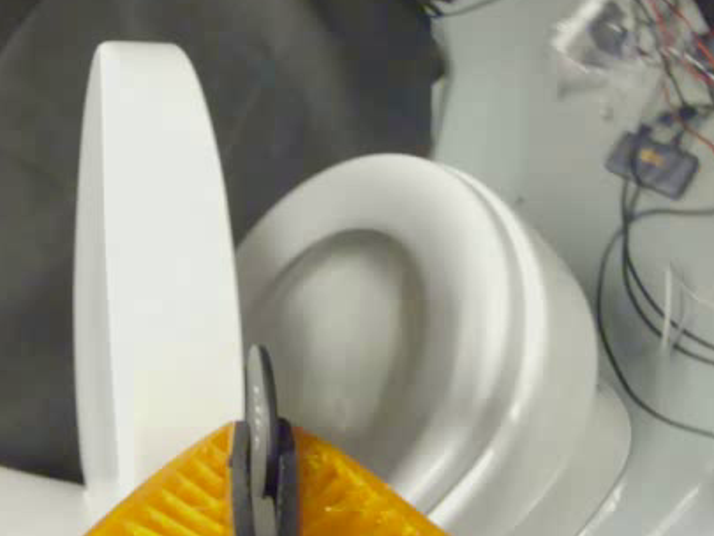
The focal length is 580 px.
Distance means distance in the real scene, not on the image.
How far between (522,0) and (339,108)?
0.728 m

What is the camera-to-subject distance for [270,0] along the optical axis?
0.850 metres

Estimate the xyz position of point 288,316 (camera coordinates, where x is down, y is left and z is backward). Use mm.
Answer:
(45, 54, -458)

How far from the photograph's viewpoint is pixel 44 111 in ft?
2.098

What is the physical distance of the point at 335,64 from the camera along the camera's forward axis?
96.4 cm

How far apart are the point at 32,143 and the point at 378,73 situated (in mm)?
670

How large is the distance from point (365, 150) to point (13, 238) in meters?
0.638

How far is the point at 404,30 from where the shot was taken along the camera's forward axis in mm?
1119

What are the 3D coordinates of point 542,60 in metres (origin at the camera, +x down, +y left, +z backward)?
(-0.514, -0.434, -1.177)

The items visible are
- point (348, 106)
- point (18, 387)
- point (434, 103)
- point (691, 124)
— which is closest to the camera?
point (18, 387)

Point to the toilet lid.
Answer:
(156,258)

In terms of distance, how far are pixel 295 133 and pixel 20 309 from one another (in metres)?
0.534

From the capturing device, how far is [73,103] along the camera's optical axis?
0.665 m

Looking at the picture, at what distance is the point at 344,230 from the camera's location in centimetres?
40.4

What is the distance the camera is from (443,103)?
134.5 cm

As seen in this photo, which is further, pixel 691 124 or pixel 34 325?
pixel 691 124

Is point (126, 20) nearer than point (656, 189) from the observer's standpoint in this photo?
Yes

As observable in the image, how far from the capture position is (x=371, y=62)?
1038mm

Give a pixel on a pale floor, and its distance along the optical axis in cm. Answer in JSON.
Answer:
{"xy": [529, 81], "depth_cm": 118.0}
